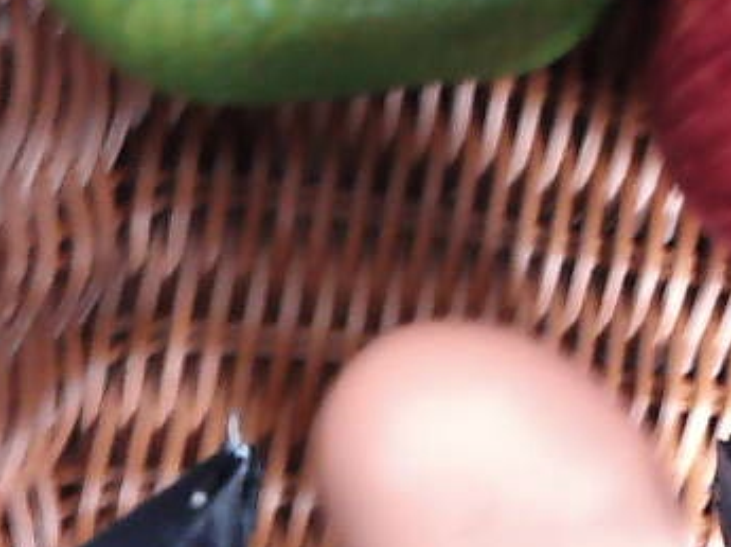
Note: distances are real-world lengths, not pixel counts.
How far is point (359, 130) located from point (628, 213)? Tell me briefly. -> It's about 45 mm.
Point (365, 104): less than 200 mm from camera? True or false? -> True
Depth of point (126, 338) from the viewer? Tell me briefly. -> Point (126, 338) sits about 152 mm away.
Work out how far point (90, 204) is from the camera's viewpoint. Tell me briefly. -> The depth is 145 mm.
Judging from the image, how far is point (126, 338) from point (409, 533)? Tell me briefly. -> Straight line: 57 mm.
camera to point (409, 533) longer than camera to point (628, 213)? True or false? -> False
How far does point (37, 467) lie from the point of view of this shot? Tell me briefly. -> 148 mm or so.
